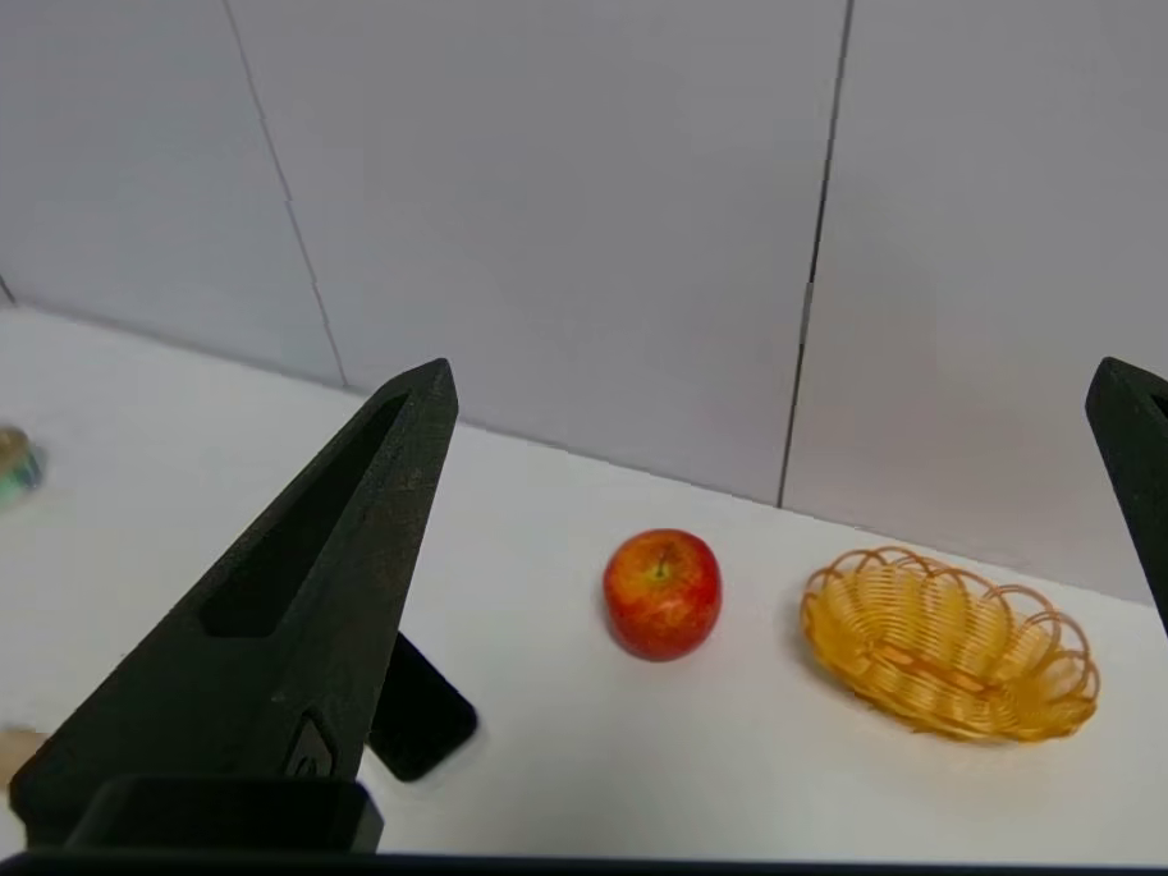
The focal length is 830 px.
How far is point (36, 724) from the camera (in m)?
0.51
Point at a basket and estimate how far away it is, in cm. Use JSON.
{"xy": [949, 647], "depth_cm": 52.4}
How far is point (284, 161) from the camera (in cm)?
61.0
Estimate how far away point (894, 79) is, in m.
0.43
